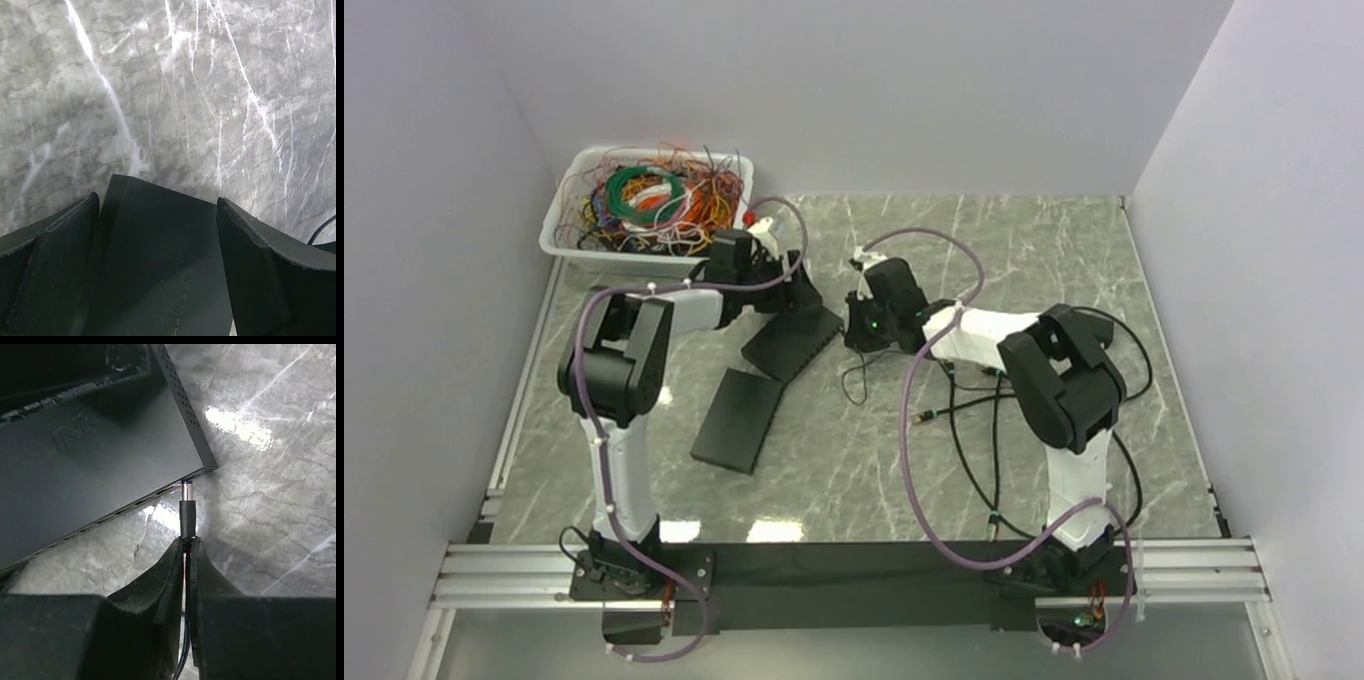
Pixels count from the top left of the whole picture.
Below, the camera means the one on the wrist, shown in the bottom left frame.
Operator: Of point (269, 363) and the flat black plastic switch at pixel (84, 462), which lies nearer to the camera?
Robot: Point (269, 363).
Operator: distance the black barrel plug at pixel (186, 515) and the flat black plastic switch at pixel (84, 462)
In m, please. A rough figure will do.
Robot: 0.06 meters.
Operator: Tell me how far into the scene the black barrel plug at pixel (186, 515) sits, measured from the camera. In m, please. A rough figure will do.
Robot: 0.14 meters.
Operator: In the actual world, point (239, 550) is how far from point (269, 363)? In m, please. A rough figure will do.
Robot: 0.10 meters.
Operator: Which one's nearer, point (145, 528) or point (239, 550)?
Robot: Point (239, 550).
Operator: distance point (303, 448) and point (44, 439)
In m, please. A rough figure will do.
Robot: 0.14 meters.
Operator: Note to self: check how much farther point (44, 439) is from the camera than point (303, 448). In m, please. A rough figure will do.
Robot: 0.03 meters.
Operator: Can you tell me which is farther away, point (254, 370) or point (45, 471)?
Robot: Point (45, 471).
